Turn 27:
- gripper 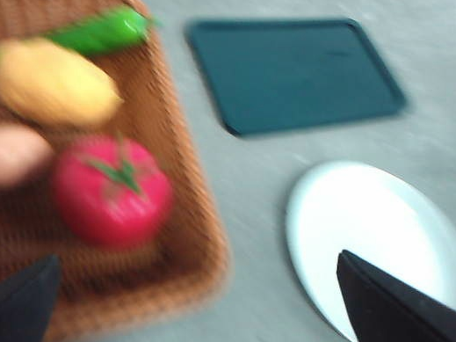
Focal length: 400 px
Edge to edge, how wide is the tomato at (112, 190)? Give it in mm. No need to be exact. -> 82 millimeters
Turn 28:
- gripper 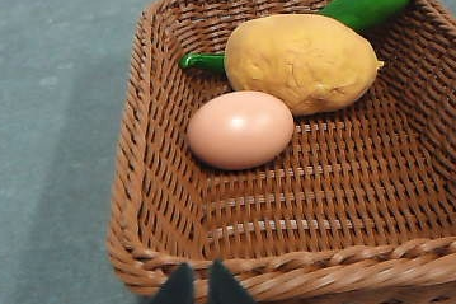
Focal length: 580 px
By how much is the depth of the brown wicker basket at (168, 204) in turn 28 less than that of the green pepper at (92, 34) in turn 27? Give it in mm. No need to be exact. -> 87 millimeters
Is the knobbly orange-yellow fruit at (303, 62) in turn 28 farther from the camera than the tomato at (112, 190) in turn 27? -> yes
